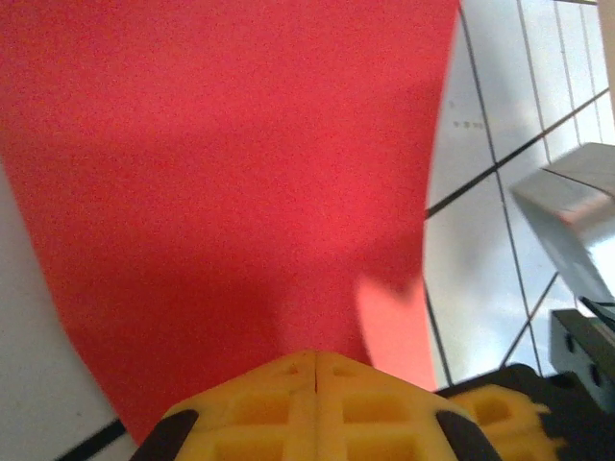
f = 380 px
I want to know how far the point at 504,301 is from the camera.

0.215 m

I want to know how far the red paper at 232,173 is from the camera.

0.084 m

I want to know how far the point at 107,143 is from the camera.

0.070 m

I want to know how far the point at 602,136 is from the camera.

0.421 m

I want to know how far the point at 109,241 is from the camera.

0.071 m

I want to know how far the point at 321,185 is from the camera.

0.098 m

